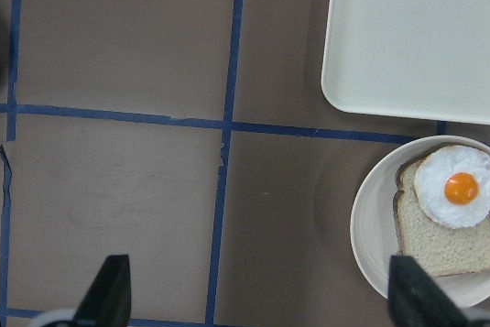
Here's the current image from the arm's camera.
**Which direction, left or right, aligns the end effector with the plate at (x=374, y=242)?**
right

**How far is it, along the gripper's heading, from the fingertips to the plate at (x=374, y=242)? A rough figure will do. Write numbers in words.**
three hundred eleven millimetres

